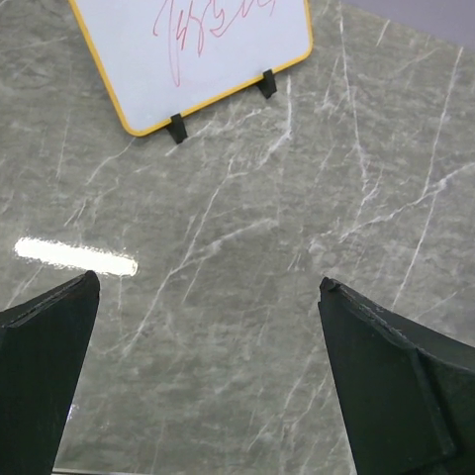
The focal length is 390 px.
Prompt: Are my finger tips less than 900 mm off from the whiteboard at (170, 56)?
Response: Yes

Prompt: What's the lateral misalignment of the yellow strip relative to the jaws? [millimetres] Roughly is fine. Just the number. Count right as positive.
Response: 45

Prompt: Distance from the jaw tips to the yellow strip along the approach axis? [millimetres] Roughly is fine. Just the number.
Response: 416

